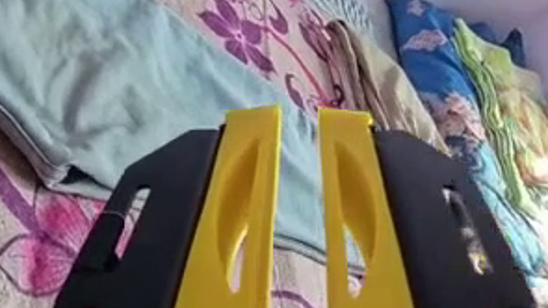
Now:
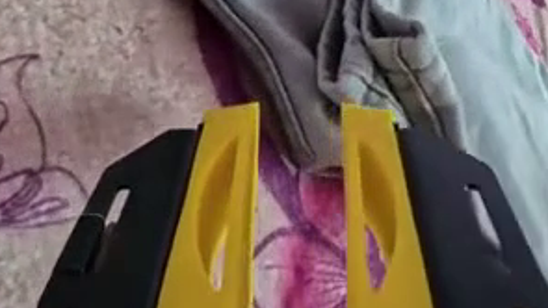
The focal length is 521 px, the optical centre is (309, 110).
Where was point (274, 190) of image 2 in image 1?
[17, 211]
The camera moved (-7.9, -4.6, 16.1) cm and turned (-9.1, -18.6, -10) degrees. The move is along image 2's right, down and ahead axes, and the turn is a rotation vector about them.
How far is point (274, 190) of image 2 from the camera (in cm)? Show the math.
Match in image 1: (17, 211)
Lens distortion: too large to triangulate
Estimated depth ≈ 21.7 cm
